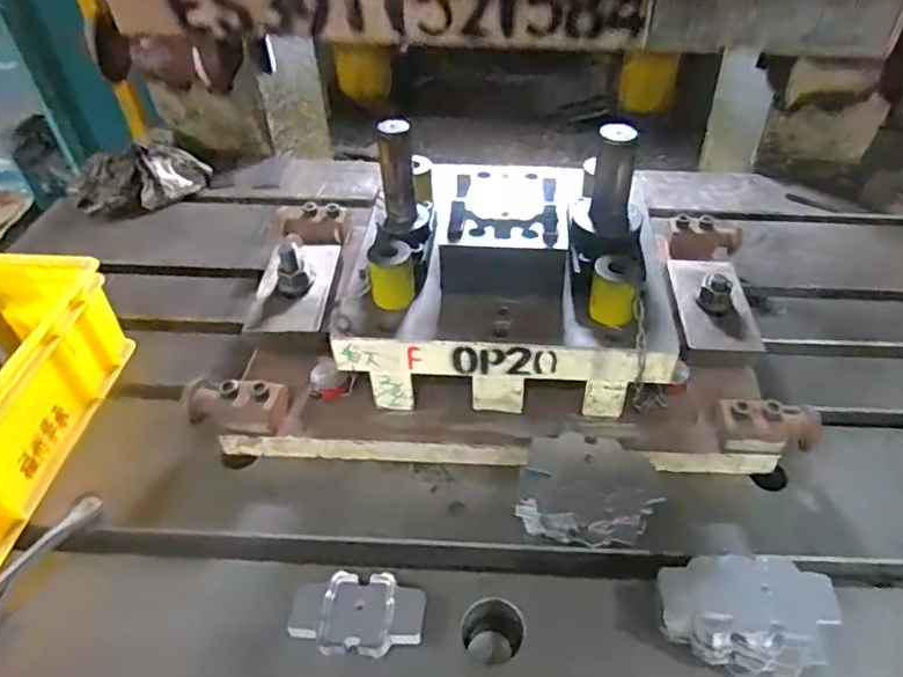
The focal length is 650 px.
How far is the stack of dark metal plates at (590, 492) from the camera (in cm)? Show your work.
Edges: (516, 501), (666, 501)
Physical size: about 13.4 cm
Apparent size = 666 - 516 = 150 px
Depth = focal length * physical size / apparent size = 650 * 13.4 / 150 = 58.1 cm
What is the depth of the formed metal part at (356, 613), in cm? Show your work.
Edges: (291, 607), (425, 617)
Physical size: about 10.8 cm
Apparent size = sqrt((425 - 291)^2 + (617 - 607)^2) = 134 px
Depth = focal length * physical size / apparent size = 650 * 10.8 / 134 = 52.4 cm
